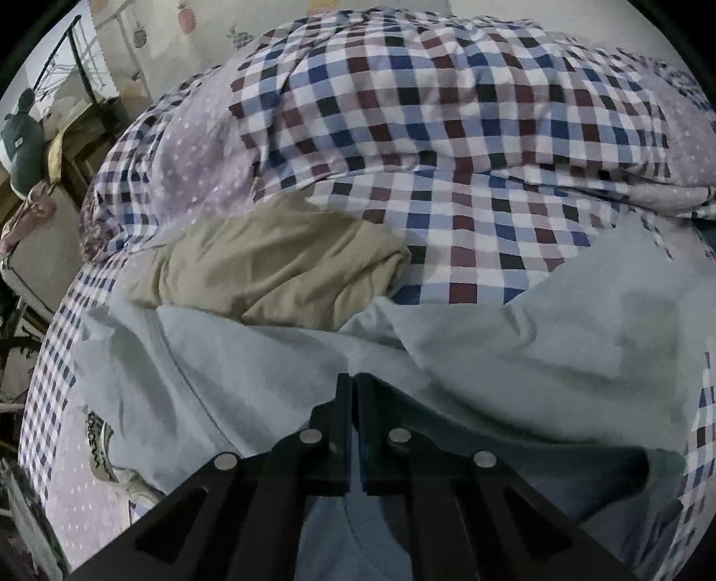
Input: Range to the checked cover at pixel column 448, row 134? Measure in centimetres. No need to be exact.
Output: 27 cm.
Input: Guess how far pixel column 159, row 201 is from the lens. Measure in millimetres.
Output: 363 mm.
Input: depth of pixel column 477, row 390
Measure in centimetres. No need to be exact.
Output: 15 cm.
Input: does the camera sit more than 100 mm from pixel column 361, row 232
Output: Yes.
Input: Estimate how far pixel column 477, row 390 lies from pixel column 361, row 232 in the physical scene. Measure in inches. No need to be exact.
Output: 6 in.
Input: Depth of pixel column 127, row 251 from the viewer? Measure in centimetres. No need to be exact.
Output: 40 cm.
